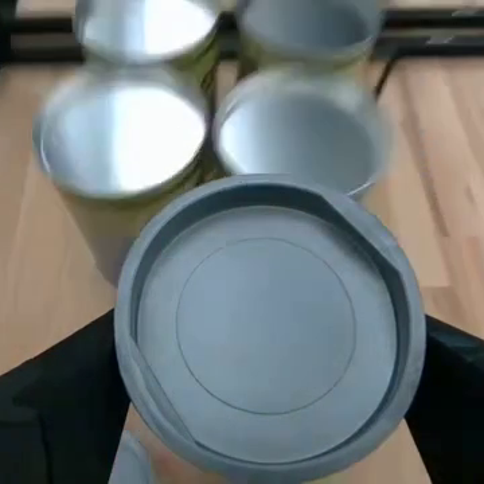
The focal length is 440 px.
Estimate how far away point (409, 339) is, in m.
0.085
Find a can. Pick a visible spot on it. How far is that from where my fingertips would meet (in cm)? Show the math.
Where the fingertips would meet: at (264, 319), depth: about 10.9 cm
Can: at (301, 128), depth: about 16.6 cm
Forward = object depth - fingertip depth = 16.6 - 10.9 = 5.7 cm
Right of the fingertips: about 2.0 cm
Down from the fingertips: about -6.3 cm
Total distance = sqrt(forward^2 + right^2 + down^2) = sqrt(5.7^2 + 2.0^2 + (-6.3)^2) = 8.7 cm
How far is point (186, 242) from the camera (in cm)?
9.8
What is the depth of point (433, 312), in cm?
39.2
